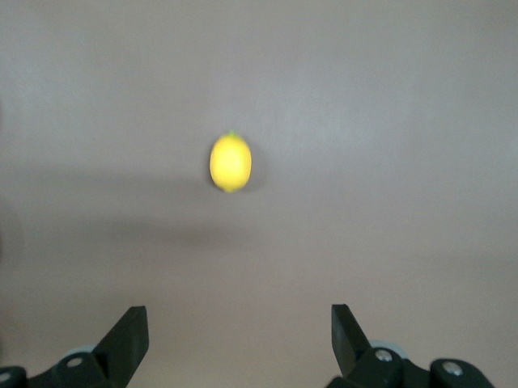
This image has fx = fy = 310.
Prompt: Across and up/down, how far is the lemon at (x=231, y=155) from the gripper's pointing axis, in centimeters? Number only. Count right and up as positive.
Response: (-3.0, 8.3)

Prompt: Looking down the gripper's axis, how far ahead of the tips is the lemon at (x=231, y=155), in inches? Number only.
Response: 12.0

